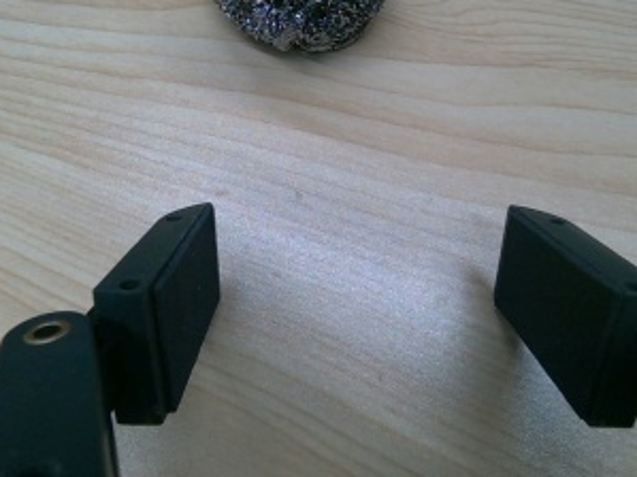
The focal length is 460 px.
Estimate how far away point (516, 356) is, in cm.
10.0
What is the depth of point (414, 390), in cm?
9.6
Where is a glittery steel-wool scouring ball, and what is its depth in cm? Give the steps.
Pixel: (303, 1)
Edges: (220, 9), (380, 9)
Apparent size = 380 - 220 = 160 px
Physical size ≈ 4.6 cm
Distance = focal length × physical size / apparent size = 460 × 4.6 / 160 = 13.2 cm
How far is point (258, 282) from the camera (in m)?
0.11
